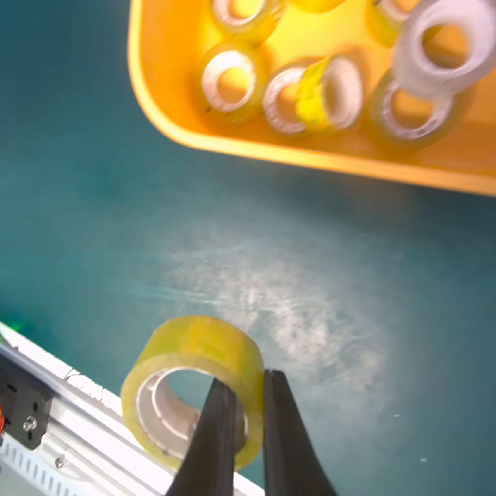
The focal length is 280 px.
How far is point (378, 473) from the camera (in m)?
0.206
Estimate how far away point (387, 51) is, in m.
0.178
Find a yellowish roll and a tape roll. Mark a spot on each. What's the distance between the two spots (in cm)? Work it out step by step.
Yellowish roll: at (252, 29), depth: about 18.4 cm
Tape roll: at (481, 17), depth: about 13.4 cm
Offset across the image: about 11.2 cm
Depth offset = 18.4 - 13.4 = 5.0 cm
Distance = sqrt(offset across the image^2 + depth offset^2) = sqrt(11.2^2 + 5.0^2) = 12.3 cm
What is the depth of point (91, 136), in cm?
24.5
